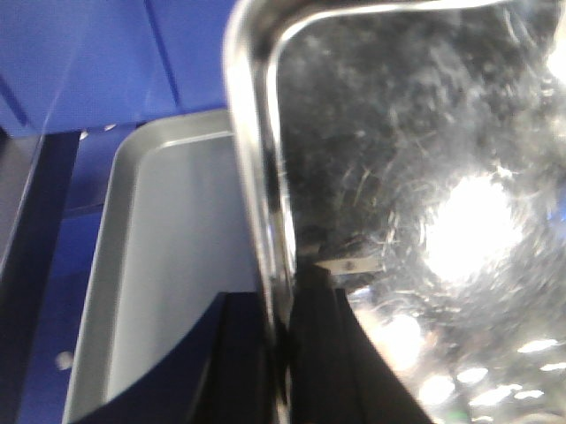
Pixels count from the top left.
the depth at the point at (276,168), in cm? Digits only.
13.2
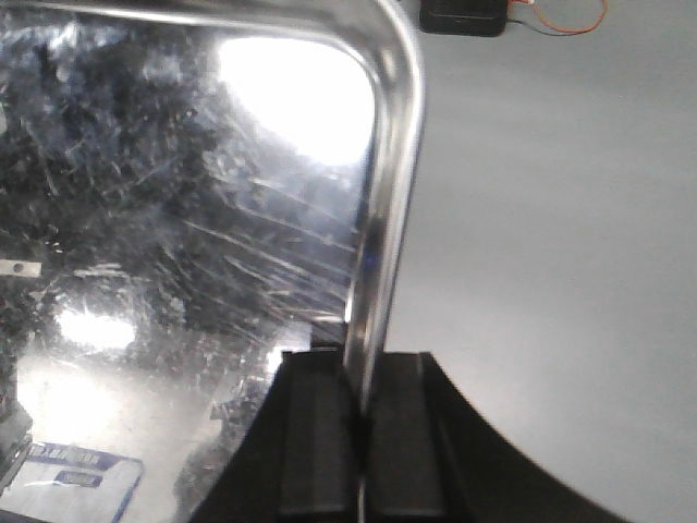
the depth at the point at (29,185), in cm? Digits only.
17.0
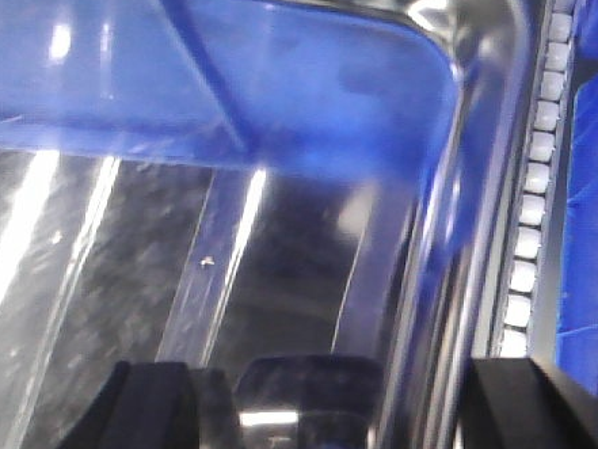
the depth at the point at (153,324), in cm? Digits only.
21.5
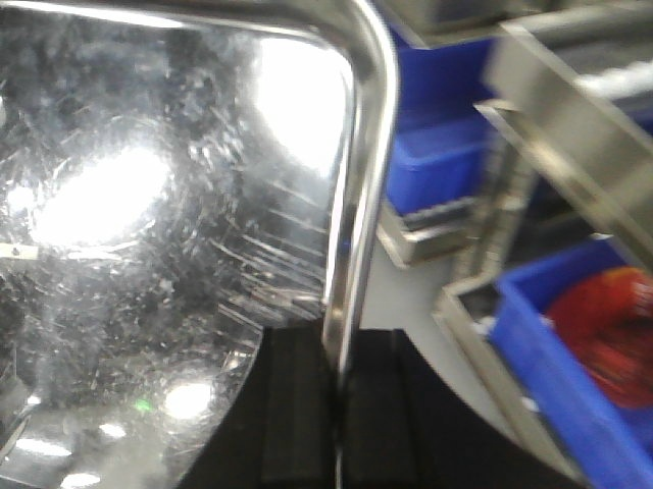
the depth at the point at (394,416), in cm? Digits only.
8.7
